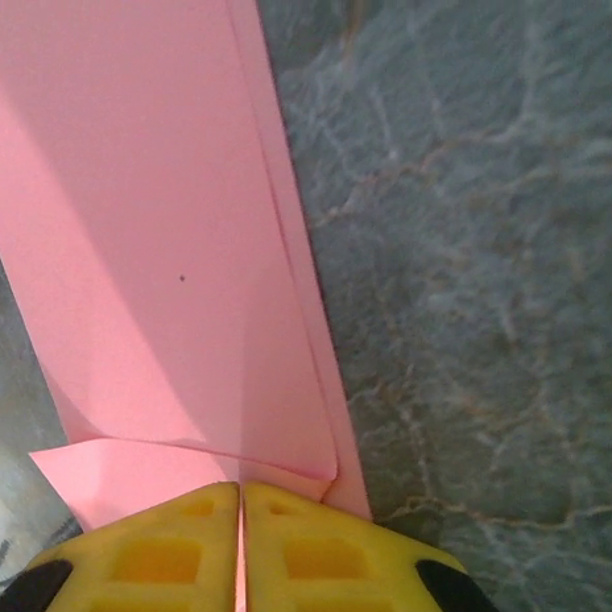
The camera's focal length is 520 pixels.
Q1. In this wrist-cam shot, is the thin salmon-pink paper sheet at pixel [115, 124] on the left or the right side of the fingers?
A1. left

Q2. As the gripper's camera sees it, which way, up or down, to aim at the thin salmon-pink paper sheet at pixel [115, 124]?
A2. up

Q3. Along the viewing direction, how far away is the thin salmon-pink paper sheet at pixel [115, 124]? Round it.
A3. 4 inches

